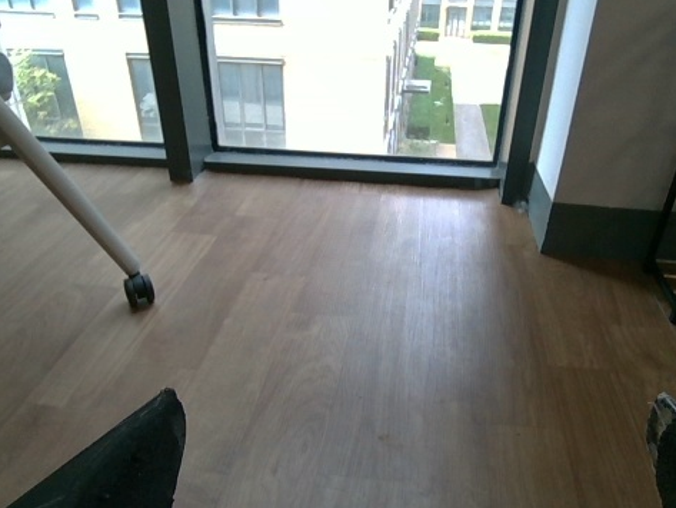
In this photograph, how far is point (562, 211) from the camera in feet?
3.722

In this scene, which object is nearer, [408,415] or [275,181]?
[408,415]

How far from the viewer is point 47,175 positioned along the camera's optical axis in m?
0.829

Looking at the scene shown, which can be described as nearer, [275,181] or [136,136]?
[275,181]

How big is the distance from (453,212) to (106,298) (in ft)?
2.472

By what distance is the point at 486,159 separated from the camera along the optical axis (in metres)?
1.650

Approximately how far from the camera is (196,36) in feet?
4.973

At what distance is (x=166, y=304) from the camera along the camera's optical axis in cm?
98.7

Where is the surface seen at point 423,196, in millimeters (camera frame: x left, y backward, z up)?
(-209, -1391, 137)

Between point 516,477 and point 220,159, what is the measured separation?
1.233m

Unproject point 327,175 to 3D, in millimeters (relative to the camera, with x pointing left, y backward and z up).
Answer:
(26, -1575, 212)

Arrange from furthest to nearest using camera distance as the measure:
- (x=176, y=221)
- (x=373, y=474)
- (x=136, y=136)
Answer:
1. (x=136, y=136)
2. (x=176, y=221)
3. (x=373, y=474)

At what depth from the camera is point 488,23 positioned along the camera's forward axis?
4.982 feet

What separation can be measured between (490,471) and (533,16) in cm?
96.0

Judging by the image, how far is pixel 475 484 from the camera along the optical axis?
0.644 metres

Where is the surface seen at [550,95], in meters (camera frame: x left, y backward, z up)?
(-0.461, -1.233, 0.342)

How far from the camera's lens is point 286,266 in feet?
3.588

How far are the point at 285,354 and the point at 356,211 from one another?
53.9 centimetres

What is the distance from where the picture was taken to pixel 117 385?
2.635 ft

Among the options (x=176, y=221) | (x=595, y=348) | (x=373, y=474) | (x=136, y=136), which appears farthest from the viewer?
(x=136, y=136)

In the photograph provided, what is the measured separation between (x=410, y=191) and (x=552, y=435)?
0.818 metres

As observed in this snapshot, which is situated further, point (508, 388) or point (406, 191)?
point (406, 191)

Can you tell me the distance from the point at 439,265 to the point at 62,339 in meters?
0.666
